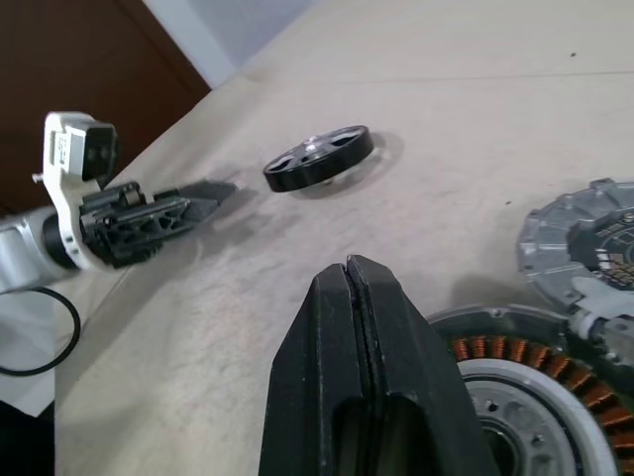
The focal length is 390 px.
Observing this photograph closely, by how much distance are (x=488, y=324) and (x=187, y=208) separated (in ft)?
0.753

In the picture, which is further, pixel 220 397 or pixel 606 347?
pixel 220 397

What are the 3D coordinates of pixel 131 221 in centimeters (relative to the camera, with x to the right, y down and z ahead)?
(-13.2, -1.4, 27.8)

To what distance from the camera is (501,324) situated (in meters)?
0.133

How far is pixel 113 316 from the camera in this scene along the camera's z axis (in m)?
0.312

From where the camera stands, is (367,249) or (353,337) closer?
(353,337)

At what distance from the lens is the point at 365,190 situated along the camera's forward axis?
0.852ft

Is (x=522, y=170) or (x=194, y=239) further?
(x=194, y=239)

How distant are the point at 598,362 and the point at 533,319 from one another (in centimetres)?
2.0

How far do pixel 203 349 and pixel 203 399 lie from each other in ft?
0.112

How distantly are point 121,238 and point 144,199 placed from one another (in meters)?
0.053

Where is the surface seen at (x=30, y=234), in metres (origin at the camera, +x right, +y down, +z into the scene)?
(-0.208, -0.005, 0.279)

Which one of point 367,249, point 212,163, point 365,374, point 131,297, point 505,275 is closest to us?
point 365,374

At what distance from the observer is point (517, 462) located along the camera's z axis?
0.108 m

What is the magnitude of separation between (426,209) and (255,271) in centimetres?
11.8

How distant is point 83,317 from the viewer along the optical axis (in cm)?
34.5

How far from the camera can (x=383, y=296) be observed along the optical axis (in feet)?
0.245

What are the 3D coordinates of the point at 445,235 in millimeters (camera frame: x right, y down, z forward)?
(67, -3, 200)

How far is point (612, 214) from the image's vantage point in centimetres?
15.0

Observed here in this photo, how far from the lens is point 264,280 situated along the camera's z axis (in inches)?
9.83

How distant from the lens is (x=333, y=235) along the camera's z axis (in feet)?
0.804

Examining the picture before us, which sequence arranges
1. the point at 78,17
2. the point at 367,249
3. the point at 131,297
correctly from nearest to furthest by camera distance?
1. the point at 367,249
2. the point at 131,297
3. the point at 78,17

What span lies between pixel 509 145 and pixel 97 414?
0.293 metres
